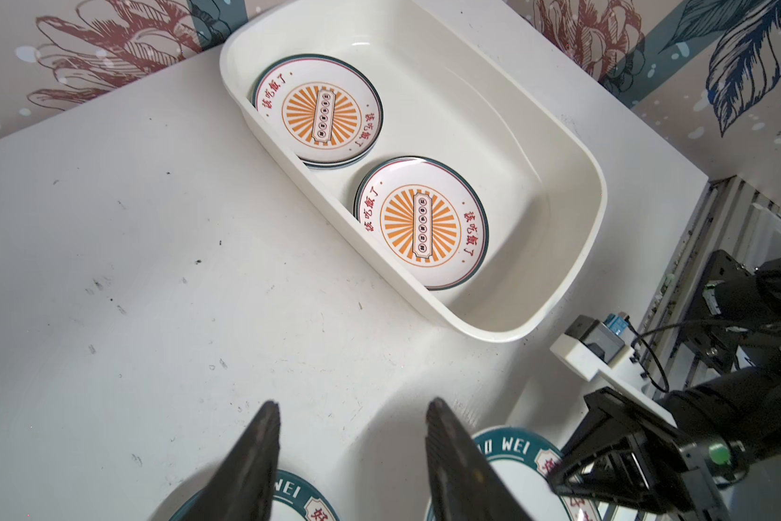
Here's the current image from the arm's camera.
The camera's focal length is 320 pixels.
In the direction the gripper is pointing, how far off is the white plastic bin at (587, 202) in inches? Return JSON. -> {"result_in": 12.4}
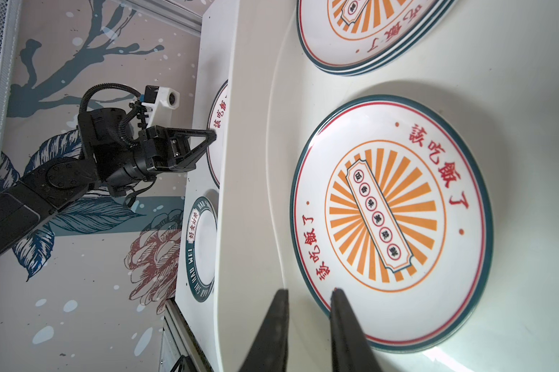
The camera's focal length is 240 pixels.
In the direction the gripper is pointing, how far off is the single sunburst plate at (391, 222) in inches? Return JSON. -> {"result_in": 3.3}
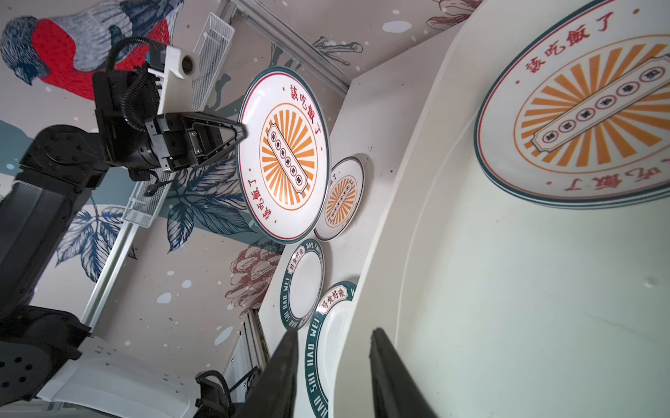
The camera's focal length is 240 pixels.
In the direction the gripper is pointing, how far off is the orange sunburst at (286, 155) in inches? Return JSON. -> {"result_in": 7.8}
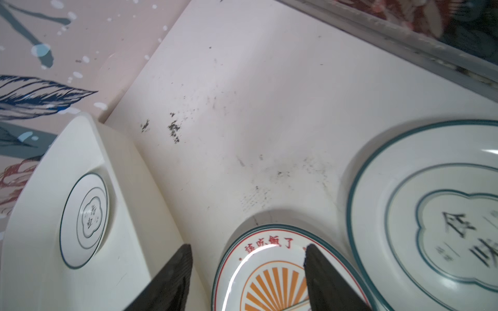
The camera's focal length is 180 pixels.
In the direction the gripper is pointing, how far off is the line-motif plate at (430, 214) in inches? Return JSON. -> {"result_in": 2.2}
